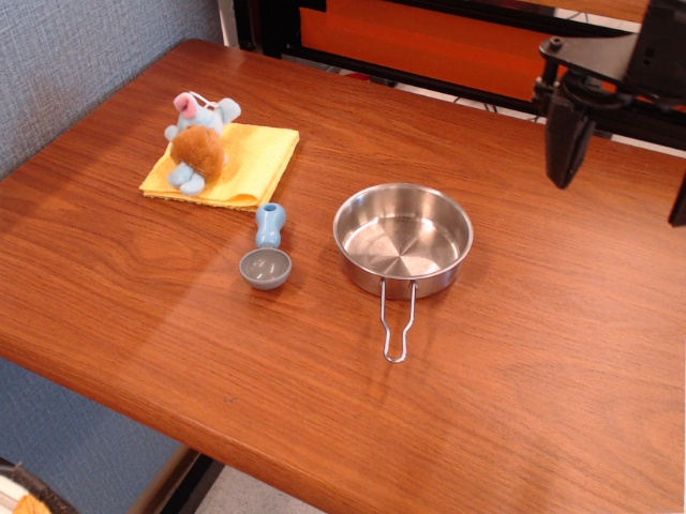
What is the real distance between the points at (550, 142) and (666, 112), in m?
0.048
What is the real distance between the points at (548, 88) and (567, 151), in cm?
3.0
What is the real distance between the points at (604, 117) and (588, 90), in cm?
1.4
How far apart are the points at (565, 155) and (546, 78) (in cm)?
3.6
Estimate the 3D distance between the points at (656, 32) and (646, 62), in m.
0.013
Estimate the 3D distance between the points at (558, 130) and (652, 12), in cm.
6.6
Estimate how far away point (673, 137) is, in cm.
27.3
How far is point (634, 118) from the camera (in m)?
0.277
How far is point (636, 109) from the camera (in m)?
0.277
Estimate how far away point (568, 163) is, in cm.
30.6
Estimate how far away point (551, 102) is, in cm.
28.4
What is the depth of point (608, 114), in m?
0.282
